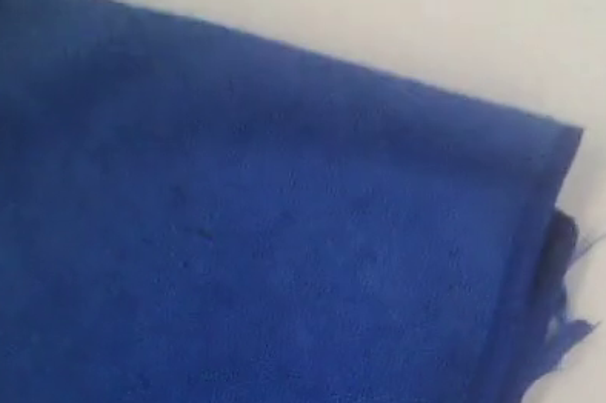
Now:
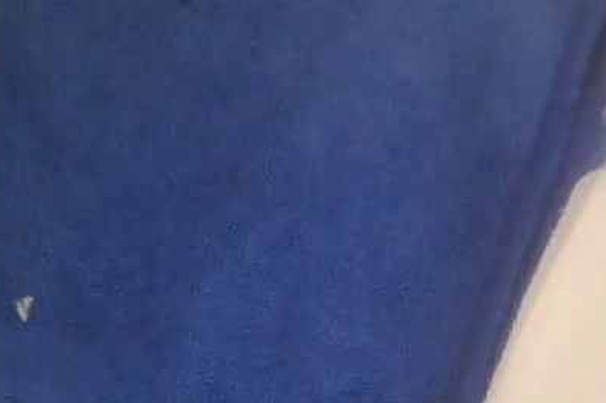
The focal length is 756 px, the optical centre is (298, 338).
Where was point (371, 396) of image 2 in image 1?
out of view
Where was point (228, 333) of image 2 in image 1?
out of view
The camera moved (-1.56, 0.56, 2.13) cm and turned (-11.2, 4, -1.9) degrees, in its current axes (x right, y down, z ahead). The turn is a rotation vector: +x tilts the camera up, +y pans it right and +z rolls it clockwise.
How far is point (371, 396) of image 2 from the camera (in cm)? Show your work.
Match in image 1: out of view, so can't triangulate
Depth by eye ≈ 16.6 cm
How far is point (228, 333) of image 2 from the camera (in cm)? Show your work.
Match in image 1: out of view, so can't triangulate
Depth by eye ≈ 16.5 cm
